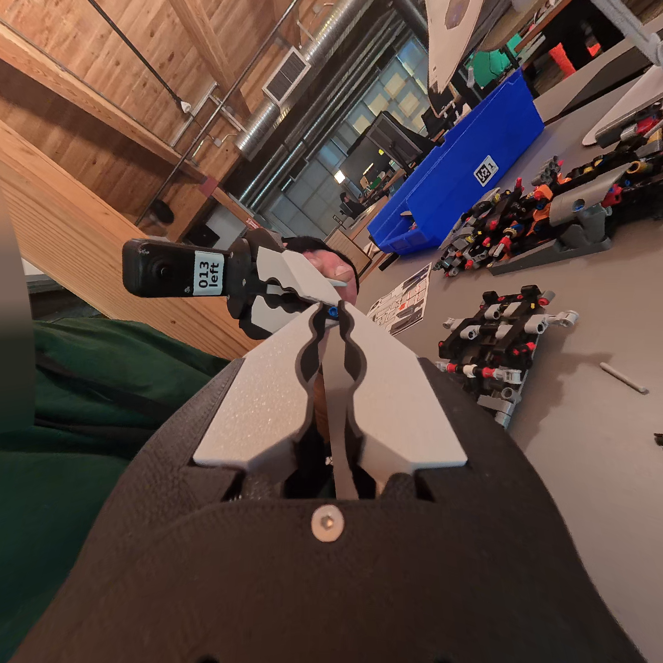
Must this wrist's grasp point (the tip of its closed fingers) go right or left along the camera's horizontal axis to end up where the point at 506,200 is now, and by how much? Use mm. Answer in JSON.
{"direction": "right", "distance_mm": 186}

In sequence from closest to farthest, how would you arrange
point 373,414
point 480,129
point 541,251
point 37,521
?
point 373,414
point 37,521
point 541,251
point 480,129

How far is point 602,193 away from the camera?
0.616 feet

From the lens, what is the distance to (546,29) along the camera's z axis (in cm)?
157.6

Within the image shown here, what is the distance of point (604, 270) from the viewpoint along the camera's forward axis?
19.9cm

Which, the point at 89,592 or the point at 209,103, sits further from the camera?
the point at 209,103

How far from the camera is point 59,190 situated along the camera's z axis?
623 mm

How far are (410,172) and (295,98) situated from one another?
12.442 feet

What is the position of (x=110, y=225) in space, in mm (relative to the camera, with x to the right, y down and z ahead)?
(-534, -255, 671)

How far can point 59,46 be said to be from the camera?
2.241 m

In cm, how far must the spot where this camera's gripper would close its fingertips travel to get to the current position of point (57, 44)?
377.0

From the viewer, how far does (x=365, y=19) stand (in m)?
4.726

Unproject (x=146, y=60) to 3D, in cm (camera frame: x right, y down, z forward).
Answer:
(-193.8, -284.5, 292.1)

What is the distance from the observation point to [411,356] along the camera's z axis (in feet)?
0.315

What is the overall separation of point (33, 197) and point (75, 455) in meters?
0.684

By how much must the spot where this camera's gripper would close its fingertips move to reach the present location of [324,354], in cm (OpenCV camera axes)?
(-1.5, 6.3, 44.5)

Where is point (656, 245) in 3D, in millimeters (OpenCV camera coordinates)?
(211, -56, 181)

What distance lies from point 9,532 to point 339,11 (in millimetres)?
5885

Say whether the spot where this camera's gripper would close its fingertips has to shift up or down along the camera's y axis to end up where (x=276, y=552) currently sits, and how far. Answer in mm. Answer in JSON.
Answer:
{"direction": "down", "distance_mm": 51}

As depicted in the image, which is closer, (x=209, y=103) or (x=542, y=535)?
(x=542, y=535)

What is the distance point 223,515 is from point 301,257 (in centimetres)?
16.0

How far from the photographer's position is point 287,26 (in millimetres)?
3949

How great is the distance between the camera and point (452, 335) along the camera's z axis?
0.227 m

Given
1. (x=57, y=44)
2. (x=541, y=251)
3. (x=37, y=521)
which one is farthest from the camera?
(x=57, y=44)

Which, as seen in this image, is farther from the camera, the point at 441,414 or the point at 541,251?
the point at 541,251

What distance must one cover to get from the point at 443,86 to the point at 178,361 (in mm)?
510

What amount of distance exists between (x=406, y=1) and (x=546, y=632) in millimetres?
1294
